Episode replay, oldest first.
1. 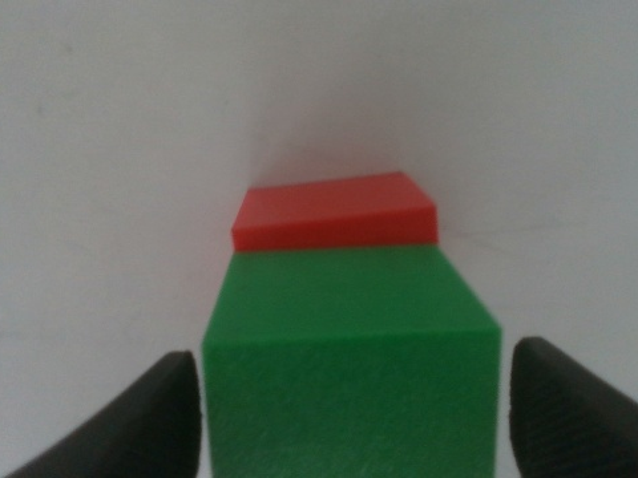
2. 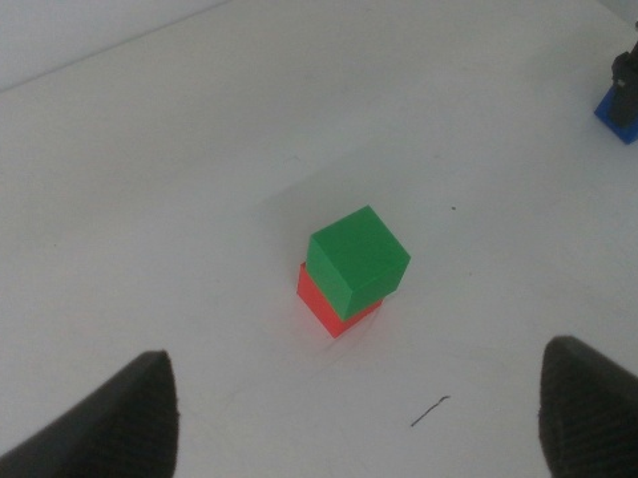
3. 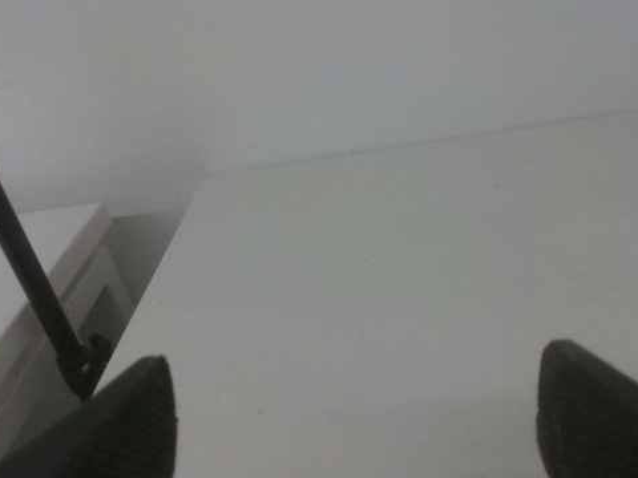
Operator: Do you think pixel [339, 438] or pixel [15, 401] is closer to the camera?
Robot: Pixel [339, 438].
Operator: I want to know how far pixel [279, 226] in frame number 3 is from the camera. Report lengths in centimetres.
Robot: About 56.8 cm.
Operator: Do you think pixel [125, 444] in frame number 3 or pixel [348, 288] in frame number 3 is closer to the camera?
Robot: Pixel [125, 444] in frame number 3.
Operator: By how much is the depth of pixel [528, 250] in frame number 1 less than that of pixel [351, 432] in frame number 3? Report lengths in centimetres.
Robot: 13.5 cm.
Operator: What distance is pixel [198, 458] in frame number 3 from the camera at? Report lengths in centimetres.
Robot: About 34.3 cm.
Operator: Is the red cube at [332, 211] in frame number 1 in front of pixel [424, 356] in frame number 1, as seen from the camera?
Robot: No.
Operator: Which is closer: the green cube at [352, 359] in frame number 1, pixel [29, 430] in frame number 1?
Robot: The green cube at [352, 359] in frame number 1.
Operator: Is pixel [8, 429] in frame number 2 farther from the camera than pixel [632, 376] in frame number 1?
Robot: Yes.
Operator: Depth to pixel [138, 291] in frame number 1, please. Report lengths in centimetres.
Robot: About 19.5 cm.
